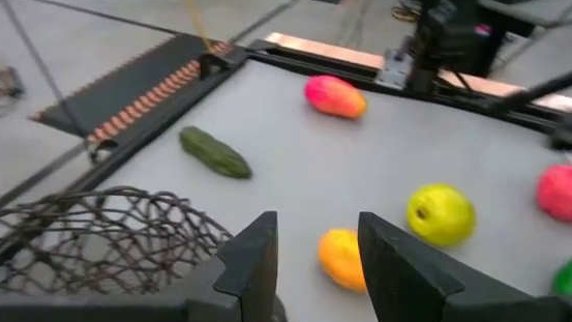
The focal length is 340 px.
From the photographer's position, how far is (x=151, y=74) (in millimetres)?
2386

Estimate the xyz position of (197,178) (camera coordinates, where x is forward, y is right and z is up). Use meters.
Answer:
(0.464, -0.123, -0.024)

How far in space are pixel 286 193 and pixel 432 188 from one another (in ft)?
0.60

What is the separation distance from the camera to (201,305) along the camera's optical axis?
0.136 feet

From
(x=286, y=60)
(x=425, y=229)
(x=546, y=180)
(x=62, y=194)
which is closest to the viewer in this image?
(x=62, y=194)

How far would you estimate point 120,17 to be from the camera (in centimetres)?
319.0

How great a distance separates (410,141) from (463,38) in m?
0.19

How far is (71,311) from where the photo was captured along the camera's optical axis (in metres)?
0.04

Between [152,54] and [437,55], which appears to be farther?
[152,54]

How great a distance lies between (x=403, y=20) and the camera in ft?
11.37

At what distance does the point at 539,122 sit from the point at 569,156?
0.08 m

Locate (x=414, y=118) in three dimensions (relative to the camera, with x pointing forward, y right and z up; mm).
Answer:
(600, 229, 76)

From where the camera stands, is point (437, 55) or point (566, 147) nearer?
point (566, 147)

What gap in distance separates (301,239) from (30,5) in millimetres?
4150

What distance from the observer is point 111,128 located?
1.87 m

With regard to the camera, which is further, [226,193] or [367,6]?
[367,6]

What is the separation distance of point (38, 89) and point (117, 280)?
2443mm

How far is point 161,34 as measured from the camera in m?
2.93

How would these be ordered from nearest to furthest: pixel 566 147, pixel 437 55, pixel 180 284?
pixel 180 284, pixel 566 147, pixel 437 55

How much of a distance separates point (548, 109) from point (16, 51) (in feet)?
10.85

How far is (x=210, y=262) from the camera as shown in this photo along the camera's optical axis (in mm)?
70

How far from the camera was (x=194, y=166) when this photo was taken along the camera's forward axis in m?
0.48

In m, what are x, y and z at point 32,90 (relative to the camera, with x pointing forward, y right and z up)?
(2.181, -1.655, 0.459)
